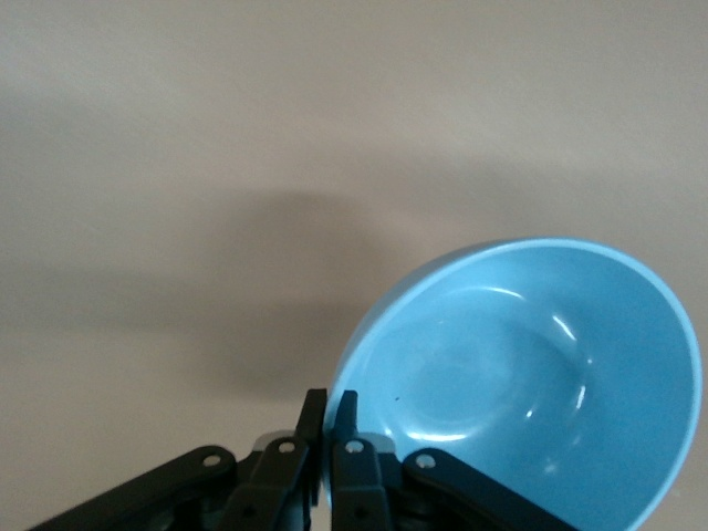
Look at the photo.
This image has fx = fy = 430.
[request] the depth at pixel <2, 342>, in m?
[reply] It's about 0.232 m away.
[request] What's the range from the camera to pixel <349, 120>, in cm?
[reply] 22.4 cm.
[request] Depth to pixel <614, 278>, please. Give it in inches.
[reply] Close to 6.2 in.
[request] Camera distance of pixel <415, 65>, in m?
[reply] Maybe 0.221 m.
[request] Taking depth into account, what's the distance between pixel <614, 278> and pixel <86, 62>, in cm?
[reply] Roughly 24.6 cm in a straight line.
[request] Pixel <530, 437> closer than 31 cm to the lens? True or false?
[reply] True
